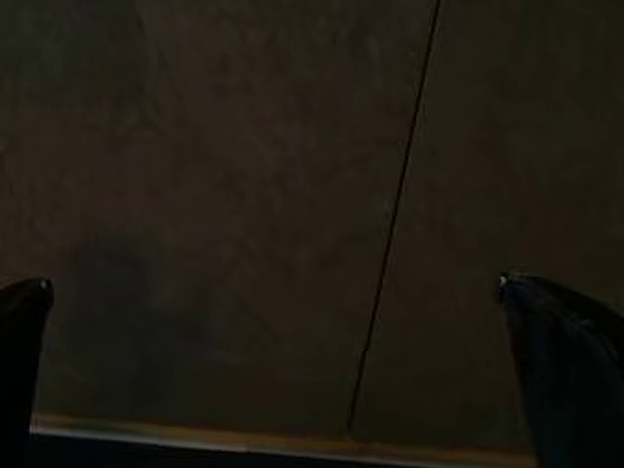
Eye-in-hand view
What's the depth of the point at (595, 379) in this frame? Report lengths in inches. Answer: 3.6
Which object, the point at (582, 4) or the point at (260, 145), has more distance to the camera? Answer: point at (260, 145)
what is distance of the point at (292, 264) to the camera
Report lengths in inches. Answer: 23.0
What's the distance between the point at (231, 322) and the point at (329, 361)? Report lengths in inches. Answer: 4.1
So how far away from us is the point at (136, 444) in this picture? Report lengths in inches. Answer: 34.8
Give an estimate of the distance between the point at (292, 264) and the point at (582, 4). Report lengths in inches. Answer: 11.0
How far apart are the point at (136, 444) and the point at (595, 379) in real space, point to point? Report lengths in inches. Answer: 33.9
